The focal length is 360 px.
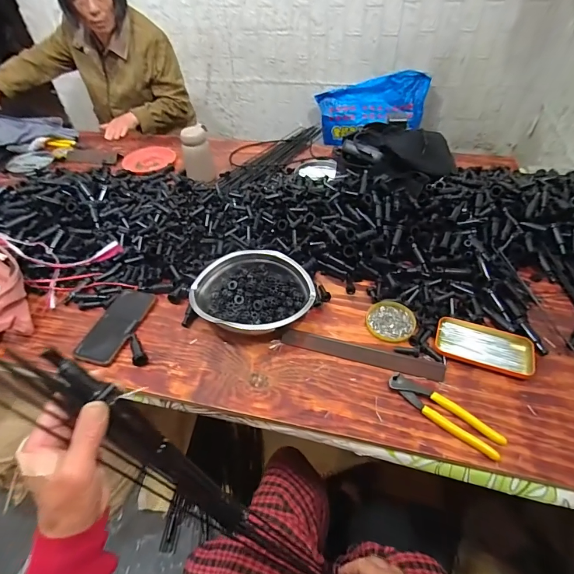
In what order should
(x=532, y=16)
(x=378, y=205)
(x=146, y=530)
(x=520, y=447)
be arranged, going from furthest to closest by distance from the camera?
(x=532, y=16) > (x=146, y=530) > (x=378, y=205) > (x=520, y=447)

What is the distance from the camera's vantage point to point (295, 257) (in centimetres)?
74.2

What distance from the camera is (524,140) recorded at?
5.606ft

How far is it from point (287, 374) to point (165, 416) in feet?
2.846

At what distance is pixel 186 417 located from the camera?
4.296 ft

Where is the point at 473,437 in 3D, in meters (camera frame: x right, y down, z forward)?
(0.255, 0.206, 0.492)

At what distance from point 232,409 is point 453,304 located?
0.427 meters

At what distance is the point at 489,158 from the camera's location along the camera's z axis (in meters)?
1.114

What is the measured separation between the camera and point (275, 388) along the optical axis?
0.569 m

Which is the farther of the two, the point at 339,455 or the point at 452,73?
the point at 452,73

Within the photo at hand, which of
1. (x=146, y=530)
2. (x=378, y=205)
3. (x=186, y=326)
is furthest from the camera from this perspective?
(x=146, y=530)

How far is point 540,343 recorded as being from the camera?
593 millimetres

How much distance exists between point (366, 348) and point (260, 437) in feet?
2.686

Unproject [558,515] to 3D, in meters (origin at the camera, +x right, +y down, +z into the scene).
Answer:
(0.730, 0.615, 0.968)

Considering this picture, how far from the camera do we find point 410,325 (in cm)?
64.1

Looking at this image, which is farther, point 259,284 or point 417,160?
point 417,160

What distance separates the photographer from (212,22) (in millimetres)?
1876

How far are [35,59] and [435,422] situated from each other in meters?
2.033

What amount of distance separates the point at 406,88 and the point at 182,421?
5.674 feet

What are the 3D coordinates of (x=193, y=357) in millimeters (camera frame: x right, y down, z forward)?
(-162, 122, 623)

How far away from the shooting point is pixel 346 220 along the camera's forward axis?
2.518ft

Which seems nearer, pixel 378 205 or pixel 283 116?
pixel 378 205

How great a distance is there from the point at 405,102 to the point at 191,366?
1650 mm
